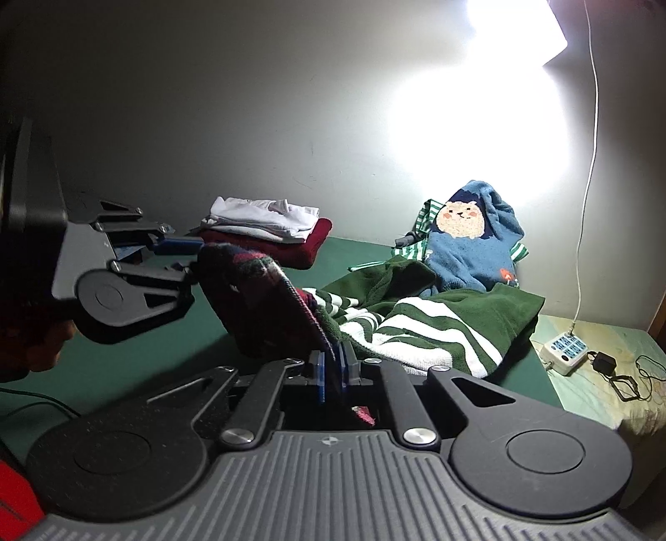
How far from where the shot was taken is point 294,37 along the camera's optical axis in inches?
24.65

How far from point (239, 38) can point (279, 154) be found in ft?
1.201

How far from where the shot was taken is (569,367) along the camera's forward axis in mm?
540

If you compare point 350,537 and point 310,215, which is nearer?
point 350,537

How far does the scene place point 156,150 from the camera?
79.3cm

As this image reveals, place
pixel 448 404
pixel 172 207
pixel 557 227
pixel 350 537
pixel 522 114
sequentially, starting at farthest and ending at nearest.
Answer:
1. pixel 172 207
2. pixel 557 227
3. pixel 522 114
4. pixel 448 404
5. pixel 350 537

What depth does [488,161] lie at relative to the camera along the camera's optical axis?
68.7 centimetres

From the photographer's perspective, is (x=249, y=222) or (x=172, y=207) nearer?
(x=249, y=222)

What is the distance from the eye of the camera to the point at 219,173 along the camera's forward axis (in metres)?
0.803

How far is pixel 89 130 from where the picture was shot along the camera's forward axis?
785 millimetres

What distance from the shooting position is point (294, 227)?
623mm

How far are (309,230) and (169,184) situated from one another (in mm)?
521

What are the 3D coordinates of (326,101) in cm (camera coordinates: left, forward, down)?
(1.1, 69.3, -42.5)

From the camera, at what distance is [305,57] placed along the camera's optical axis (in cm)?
64.8

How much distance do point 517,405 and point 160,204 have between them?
1023mm

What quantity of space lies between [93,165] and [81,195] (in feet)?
3.304

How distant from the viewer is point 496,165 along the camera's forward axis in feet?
2.259

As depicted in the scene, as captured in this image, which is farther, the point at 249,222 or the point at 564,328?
the point at 564,328

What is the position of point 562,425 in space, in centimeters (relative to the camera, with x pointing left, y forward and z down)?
(-5.4, 5.0, 3.6)

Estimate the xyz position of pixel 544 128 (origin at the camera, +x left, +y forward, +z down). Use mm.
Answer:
(-567, 617, -382)

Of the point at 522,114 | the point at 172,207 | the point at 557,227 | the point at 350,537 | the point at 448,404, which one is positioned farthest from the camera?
the point at 172,207

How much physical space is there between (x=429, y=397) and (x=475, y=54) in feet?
2.736

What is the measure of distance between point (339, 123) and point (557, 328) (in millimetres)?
850
